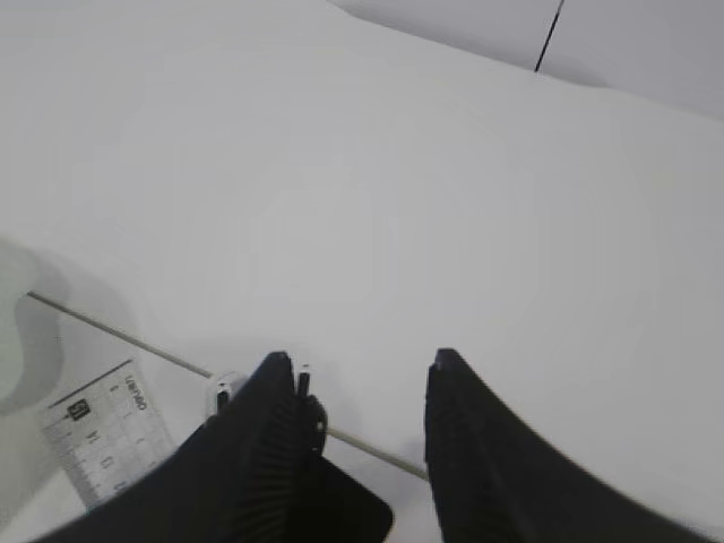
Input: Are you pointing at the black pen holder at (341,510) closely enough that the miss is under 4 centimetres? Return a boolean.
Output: False
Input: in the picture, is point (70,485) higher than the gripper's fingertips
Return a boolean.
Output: False.
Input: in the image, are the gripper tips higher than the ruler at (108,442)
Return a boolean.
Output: True.
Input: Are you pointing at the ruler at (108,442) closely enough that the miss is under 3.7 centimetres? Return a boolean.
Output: False
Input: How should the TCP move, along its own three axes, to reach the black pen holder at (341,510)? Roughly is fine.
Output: In gripper coordinates, the offset from the fingertips to the black pen holder at (341,510) is 1 centimetre left, 9 centimetres down and 4 centimetres forward.
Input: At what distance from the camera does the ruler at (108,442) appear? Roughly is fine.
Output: Relative to the camera, the ruler at (108,442) sits at a depth of 17 centimetres.
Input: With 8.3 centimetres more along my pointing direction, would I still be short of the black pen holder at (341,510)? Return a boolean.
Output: False
